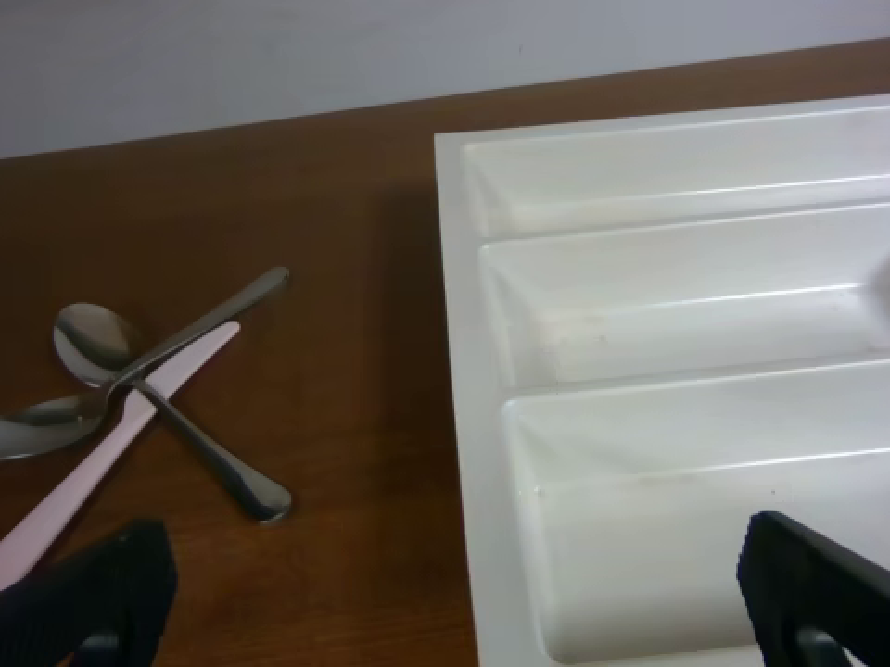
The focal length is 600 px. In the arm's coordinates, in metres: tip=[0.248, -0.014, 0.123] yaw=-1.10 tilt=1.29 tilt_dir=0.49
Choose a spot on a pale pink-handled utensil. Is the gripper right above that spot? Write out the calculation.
Pale pink-handled utensil: pixel (17, 553)
Spot straight below the gripper: below the picture
Gap right in the picture ≈ -0.196 m
Gap up in the picture ≈ 0.074 m
Picture right, in the arm's axes = (cos(yaw), sin(yaw)) = (cos(-1.10), sin(-1.10)) = (0.454, -0.891)
Picture up, in the arm's axes = (-sin(yaw), cos(yaw)) = (0.891, 0.454)
Move = gap right × picture right + gap up × picture up = -0.196 × (0.454, -0.891) + 0.074 × (0.891, 0.454) = (-0.023, 0.208) m
New position = tip + move = (0.248, -0.014) + (-0.023, 0.208) = (0.225, 0.194) m
Distance to move = √((-0.023)² + 0.208²) = 0.209 m
Lined up (within 0.02 m)? 0.209 ≥ 0.02, so no
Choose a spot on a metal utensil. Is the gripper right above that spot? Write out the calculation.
Metal utensil: pixel (58, 423)
Spot straight below the gripper: below the picture
Gap right in the picture ≈ -0.203 m
Gap up in the picture ≈ 0.134 m
Picture right, in the arm's axes = (cos(yaw), sin(yaw)) = (cos(-1.10), sin(-1.10)) = (0.454, -0.891)
Picture up, in the arm's axes = (-sin(yaw), cos(yaw)) = (0.891, 0.454)
Move = gap right × picture right + gap up × picture up = -0.203 × (0.454, -0.891) + 0.134 × (0.891, 0.454) = (0.027, 0.242) m
New position = tip + move = (0.248, -0.014) + (0.027, 0.242) = (0.275, 0.228) m
Distance to move = √(0.027² + 0.242²) = 0.244 m
Lined up (within 0.02 m)? 0.244 ≥ 0.02, so no
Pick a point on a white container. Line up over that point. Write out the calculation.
White container: pixel (750, 278)
Spot straight below the gripper: below the picture
Gap right in the picture ≈ 0.143 m
Gap up in the picture ≈ 0.206 m
Picture right, in the arm's axes = (cos(yaw), sin(yaw)) = (cos(-1.10), sin(-1.10)) = (0.454, -0.891)
Picture up, in the arm's axes = (-sin(yaw), cos(yaw)) = (0.891, 0.454)
Move = gap right × picture right + gap up × picture up = 0.143 × (0.454, -0.891) + 0.206 × (0.891, 0.454) = (0.248, -0.034) m
New position = tip + move = (0.248, -0.014) + (0.248, -0.034) = (0.496, -0.048) m
Distance to move = √(0.248² + (-0.034)²) = 0.250 m
Already lined up (within 0.02 m)? 0.250 ≥ 0.02, so no
